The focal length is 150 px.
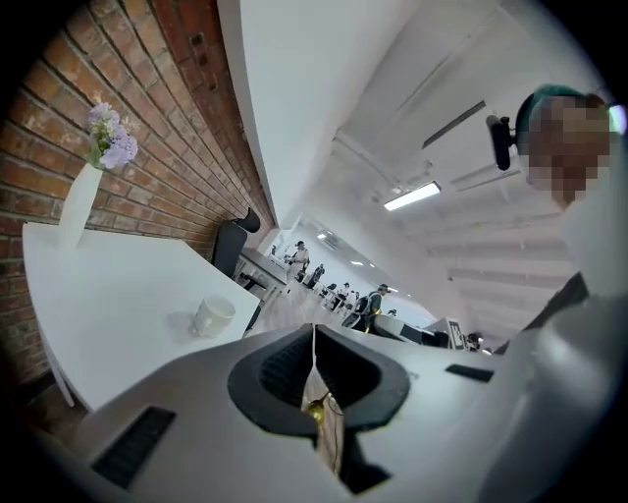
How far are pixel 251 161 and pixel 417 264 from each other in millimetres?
4941

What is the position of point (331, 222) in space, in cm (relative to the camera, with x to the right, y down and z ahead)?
(41.6, -76.5, 379.8)

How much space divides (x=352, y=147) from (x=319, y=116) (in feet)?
3.710

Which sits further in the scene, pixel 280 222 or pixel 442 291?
pixel 442 291

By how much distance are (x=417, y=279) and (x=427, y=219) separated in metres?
2.076

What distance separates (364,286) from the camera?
5.461 meters

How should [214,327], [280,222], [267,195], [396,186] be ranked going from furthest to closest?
[280,222] > [396,186] > [267,195] > [214,327]

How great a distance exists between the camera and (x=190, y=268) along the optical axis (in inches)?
23.14

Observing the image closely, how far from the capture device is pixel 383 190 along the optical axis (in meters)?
2.733

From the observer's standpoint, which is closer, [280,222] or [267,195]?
[267,195]

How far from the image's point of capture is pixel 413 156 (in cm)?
187.3

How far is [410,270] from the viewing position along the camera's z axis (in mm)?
4088

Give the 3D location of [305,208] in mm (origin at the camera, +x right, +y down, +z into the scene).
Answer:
(-244, -1106, 3707)

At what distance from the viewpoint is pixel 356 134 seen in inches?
81.62

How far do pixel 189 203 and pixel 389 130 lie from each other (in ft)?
8.577

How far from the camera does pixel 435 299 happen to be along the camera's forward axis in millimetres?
4188

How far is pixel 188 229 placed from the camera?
76.1 cm

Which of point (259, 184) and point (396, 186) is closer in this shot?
point (259, 184)

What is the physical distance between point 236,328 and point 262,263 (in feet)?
5.395

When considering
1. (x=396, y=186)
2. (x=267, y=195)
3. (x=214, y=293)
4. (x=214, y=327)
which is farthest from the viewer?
(x=396, y=186)

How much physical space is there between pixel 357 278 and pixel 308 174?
14.061ft

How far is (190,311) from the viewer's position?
37.9 cm

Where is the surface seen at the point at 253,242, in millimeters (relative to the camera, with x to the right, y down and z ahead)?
(-1129, -178, 2601)
